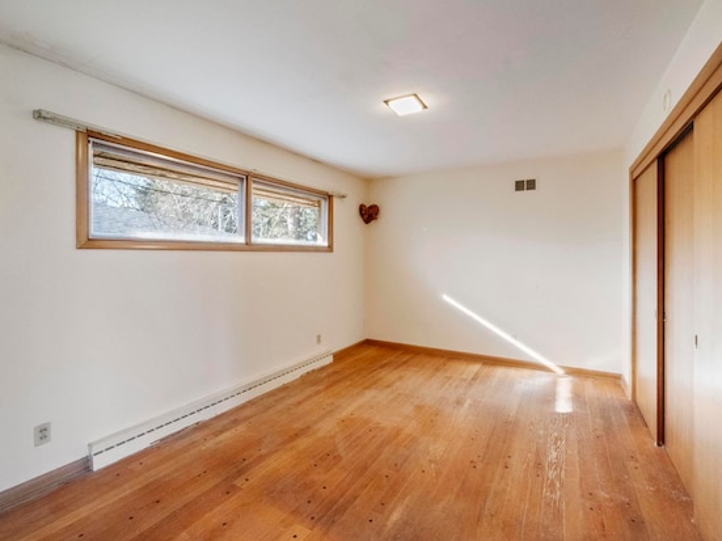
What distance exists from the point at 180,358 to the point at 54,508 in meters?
1.05

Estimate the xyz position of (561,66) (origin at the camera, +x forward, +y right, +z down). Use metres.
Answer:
(1.91, 1.19, -1.21)

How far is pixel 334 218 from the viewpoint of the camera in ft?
14.8

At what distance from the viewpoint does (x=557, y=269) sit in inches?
150

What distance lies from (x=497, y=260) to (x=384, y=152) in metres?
1.93

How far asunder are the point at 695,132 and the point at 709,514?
1.78 meters

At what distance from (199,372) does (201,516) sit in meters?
1.27

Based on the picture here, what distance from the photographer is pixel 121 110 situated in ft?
7.78

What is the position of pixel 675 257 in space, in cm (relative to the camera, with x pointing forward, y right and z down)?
(203, 201, -8)

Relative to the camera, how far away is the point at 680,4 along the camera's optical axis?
1407mm

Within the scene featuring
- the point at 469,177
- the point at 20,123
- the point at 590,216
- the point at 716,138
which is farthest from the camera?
the point at 469,177

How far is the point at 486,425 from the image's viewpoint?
271 centimetres

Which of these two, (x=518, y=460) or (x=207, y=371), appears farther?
(x=207, y=371)

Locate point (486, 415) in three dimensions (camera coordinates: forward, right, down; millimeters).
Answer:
(2863, 1095, 1256)

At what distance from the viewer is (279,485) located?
2.06 meters

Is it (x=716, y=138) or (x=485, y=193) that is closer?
(x=716, y=138)

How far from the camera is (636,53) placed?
177 cm

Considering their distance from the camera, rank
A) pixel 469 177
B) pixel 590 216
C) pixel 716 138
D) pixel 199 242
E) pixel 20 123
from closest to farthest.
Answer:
pixel 716 138 < pixel 20 123 < pixel 199 242 < pixel 590 216 < pixel 469 177

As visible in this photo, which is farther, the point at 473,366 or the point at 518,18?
the point at 473,366

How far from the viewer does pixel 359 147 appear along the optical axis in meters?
3.54

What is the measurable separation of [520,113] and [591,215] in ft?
5.76

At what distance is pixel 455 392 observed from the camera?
3.38m

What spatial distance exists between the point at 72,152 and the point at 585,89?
3340 millimetres
